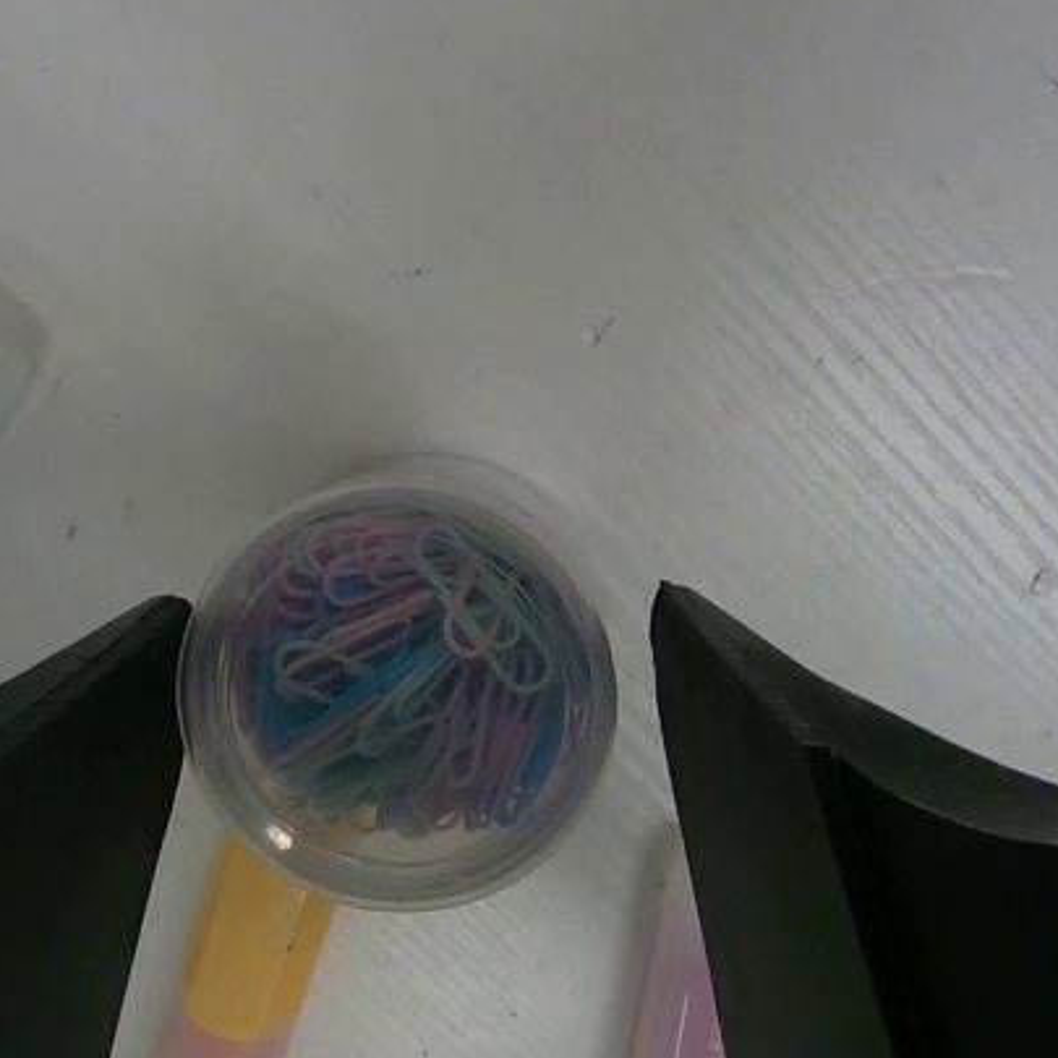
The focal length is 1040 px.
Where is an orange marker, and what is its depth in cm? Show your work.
Location: (259, 928)
Endpoints: (186, 967), (300, 1005)
Size in the image = √((300 - 186)² + (1005 - 967)²) = 120 px
Actual size ≈ 2.2 cm
Distance = focal length · actual size / size in the image = 1040 · 2.2 / 120 = 19.1 cm
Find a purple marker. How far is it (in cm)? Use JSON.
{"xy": [677, 996], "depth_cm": 18.5}
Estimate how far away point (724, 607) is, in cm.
18.4
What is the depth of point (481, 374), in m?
0.184
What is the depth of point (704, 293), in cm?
18.0
